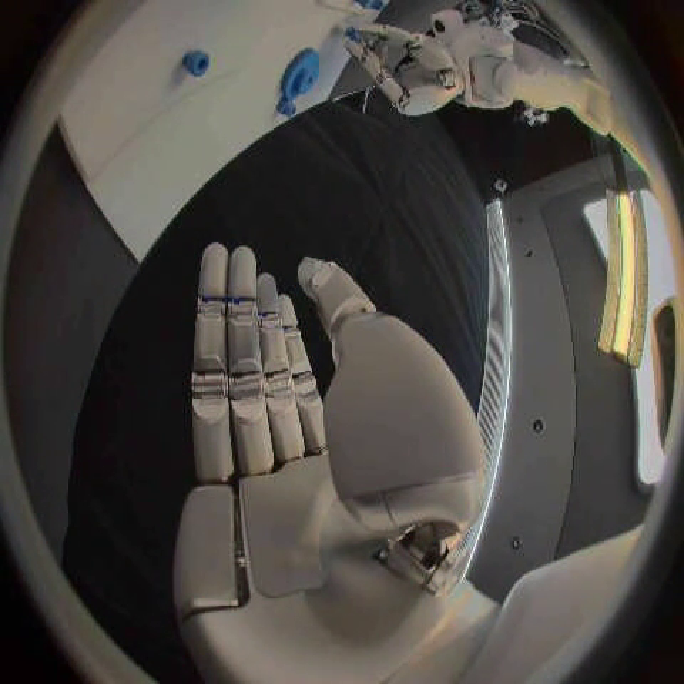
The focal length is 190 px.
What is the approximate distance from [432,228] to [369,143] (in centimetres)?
59.0

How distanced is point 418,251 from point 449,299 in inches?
16.08

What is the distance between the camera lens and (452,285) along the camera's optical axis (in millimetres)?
1211

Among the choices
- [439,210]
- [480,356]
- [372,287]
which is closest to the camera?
[372,287]

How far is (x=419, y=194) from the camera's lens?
103.6 centimetres

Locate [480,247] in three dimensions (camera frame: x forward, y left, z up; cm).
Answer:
(181.1, -168.6, 88.9)

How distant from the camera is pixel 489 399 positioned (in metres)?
1.435

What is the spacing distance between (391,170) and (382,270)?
1.707 ft

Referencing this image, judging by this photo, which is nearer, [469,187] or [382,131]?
[382,131]

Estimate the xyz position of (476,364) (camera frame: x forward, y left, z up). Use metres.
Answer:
(1.458, -1.235, -0.162)

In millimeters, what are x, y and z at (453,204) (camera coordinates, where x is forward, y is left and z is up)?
(1399, -1049, 992)

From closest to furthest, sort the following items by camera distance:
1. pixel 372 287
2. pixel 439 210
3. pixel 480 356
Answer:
pixel 372 287 < pixel 439 210 < pixel 480 356

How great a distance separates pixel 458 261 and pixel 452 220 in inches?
11.80

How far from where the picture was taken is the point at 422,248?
39.09 inches

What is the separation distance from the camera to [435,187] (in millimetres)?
1193

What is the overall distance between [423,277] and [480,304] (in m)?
1.155

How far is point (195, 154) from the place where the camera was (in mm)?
121

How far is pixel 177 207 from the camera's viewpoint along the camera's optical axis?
0.470 feet

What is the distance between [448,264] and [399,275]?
616 mm

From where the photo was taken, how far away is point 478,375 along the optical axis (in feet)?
4.861

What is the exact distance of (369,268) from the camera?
0.742 metres

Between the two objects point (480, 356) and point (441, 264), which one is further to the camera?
point (480, 356)

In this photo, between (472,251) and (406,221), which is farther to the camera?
(472,251)
